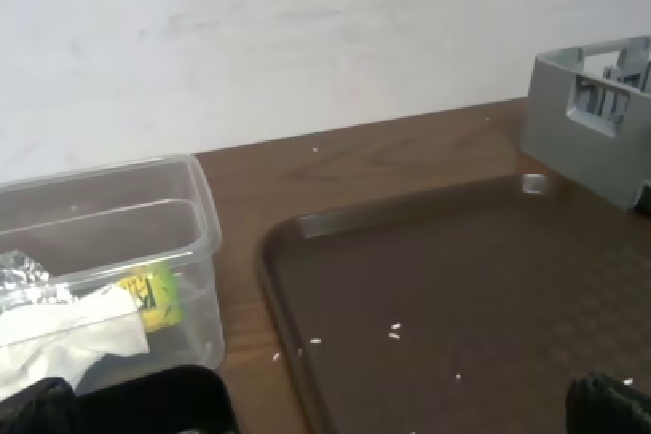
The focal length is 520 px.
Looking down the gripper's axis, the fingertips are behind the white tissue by 14 centimetres.
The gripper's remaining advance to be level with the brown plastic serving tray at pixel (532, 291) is 24 centimetres.
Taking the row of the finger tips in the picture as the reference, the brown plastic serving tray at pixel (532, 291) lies above it.
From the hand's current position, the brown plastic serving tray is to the right.
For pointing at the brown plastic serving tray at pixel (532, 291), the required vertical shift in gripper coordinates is down.
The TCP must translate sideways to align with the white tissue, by 14 centimetres left.
